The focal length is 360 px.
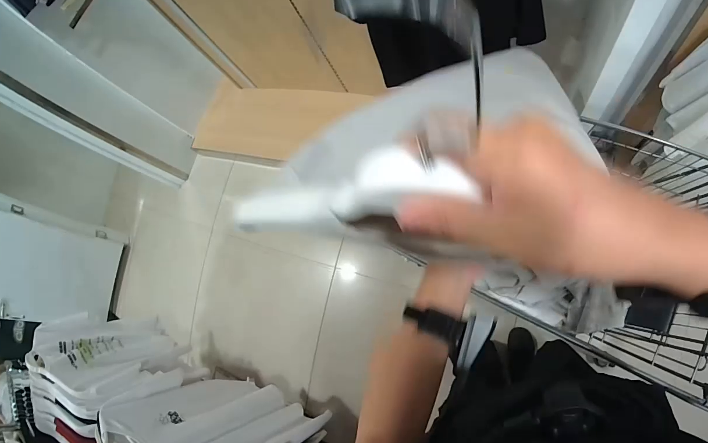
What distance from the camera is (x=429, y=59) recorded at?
3.007ft

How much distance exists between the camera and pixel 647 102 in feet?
2.87

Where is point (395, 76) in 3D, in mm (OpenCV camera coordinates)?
(110, -460, 1070)

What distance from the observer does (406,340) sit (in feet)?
1.26

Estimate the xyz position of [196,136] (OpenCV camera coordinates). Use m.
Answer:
(-1.012, -0.521, 2.041)

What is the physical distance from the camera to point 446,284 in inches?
15.68

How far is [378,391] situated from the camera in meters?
0.36

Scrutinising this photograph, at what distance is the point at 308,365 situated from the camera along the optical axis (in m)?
1.57

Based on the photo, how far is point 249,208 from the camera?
6.409ft

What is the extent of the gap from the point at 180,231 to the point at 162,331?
812mm

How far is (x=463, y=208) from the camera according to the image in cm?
15.5

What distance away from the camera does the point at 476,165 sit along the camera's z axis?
0.474 ft

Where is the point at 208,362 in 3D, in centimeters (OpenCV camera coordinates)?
(-87.0, 74.5, 180.5)
